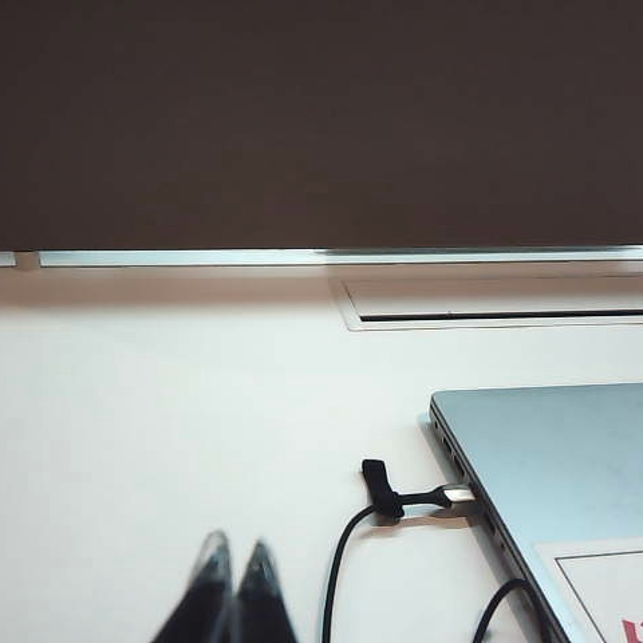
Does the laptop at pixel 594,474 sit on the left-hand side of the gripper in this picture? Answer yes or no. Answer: no
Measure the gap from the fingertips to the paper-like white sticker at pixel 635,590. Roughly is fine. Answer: 10 inches
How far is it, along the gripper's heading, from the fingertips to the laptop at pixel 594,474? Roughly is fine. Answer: 7 inches
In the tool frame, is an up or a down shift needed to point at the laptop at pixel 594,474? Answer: down
